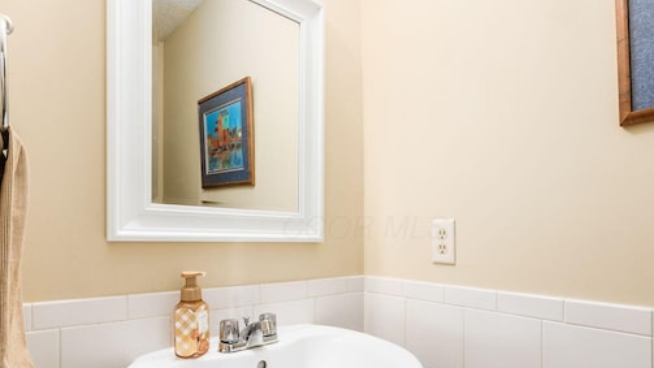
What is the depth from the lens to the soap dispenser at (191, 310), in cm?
79.3
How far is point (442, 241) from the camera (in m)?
0.987
